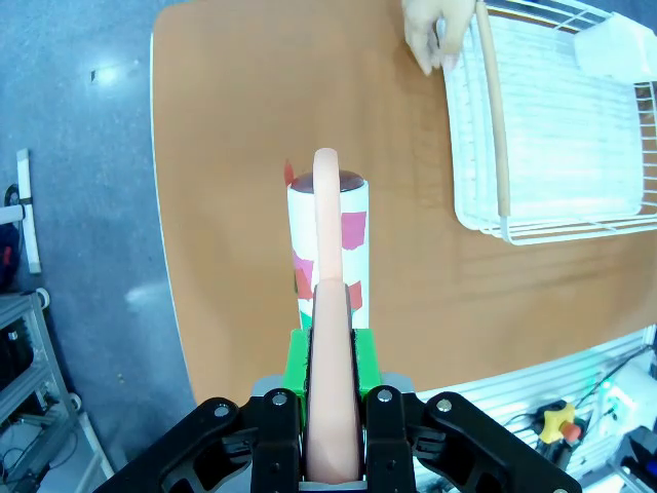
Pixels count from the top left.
In this image, which is closer: the lint roller at (326, 241) or the rack at (559, 135)?
the lint roller
How far are the lint roller at (326, 241) and the rack at (559, 135) from each other?
529 millimeters
Is the surface at (572, 297) located more distant from the camera compared to the table at (237, 123)? (yes/no)
yes
What's the z-distance of the surface at (114, 394) from the camera?
1354 millimeters
